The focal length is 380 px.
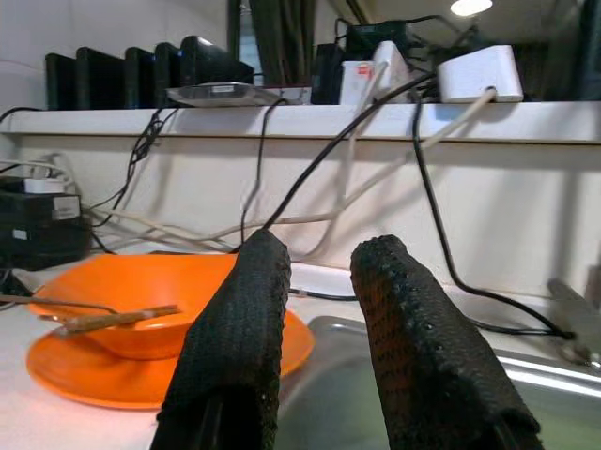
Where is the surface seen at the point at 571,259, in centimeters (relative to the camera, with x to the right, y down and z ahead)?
(28.1, 4.5, 39.0)

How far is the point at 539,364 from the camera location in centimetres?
33.9

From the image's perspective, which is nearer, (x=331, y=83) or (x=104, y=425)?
(x=104, y=425)

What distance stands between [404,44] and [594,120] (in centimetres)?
21.9

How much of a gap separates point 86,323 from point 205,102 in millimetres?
327

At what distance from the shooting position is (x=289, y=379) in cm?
30.8

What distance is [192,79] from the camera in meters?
0.567

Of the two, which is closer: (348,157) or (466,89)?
(466,89)

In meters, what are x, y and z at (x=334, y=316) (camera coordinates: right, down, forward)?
(0.035, 0.111, 0.416)

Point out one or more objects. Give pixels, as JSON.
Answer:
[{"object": "orange bowl", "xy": [121, 292]}]

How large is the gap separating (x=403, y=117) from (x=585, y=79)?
0.222m

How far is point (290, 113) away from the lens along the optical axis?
454mm

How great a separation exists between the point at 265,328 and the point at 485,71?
0.375 m

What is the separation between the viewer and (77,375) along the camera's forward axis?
27.9cm

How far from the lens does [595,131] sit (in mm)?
344

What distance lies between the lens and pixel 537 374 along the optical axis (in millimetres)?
331

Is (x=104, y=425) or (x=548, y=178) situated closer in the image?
(x=104, y=425)

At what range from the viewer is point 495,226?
1.352 ft
